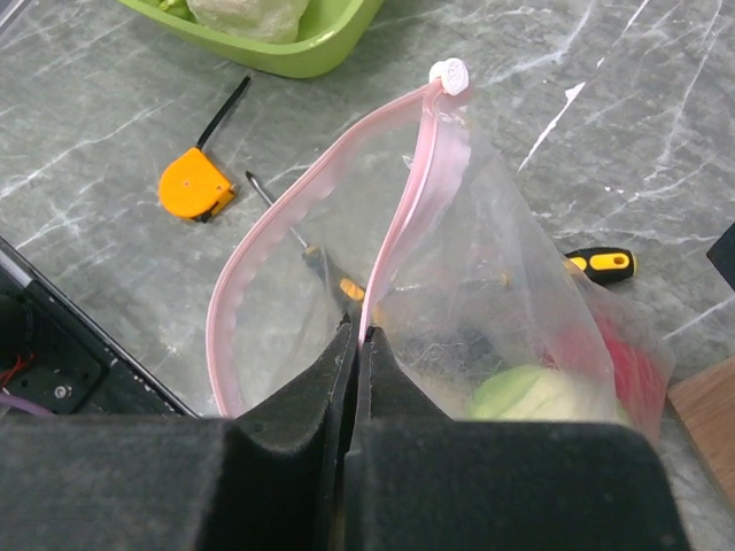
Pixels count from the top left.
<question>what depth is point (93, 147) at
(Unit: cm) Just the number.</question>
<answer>48.0</answer>
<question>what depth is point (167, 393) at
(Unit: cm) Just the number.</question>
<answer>42.8</answer>
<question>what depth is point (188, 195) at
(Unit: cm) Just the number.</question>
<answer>43.5</answer>
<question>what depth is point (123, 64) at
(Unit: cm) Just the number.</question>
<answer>49.1</answer>
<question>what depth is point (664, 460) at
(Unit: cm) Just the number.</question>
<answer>36.8</answer>
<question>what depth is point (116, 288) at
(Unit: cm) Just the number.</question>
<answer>45.1</answer>
